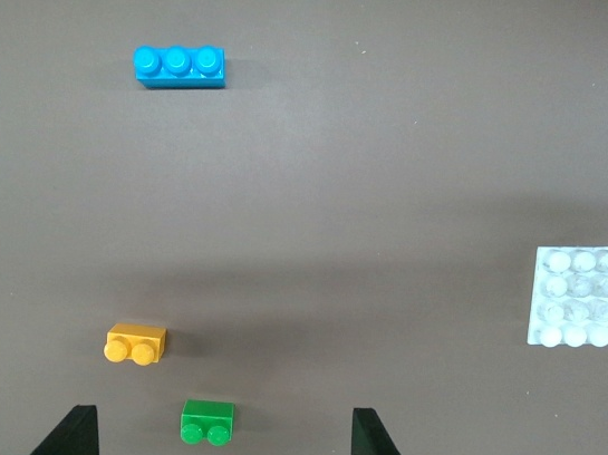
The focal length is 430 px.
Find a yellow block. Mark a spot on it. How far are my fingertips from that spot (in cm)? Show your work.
Where the fingertips would meet: at (227, 418), depth: about 16.4 cm
Yellow block: at (137, 344), depth: about 50.0 cm
Ahead = object depth - fingertip depth = 50.0 - 16.4 = 33.6 cm
Right of the fingertips: about -12.5 cm
Down from the fingertips: about 4.1 cm
Distance = sqrt(ahead^2 + right^2 + down^2) = sqrt(33.6^2 + (-12.5)^2 + 4.1^2) = 36.1 cm
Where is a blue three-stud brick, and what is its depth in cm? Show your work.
Pixel: (177, 66)
Edges: (135, 66), (224, 66)
Size in the image = 224 - 135 = 89 px
Physical size: about 9.2 cm
Distance = focal length * physical size / size in the image = 430 * 9.2 / 89 = 44.4 cm
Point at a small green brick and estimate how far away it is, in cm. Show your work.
Pixel: (208, 419)
Edges: (180, 421), (232, 425)
Size in the image = sqrt((232 - 180)^2 + (425 - 421)^2) = 52 px
Physical size: about 6.2 cm
Distance = focal length * physical size / size in the image = 430 * 6.2 / 52 = 51.3 cm
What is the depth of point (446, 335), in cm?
55.0
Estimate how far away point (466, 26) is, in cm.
48.7
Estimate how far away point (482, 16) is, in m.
0.49
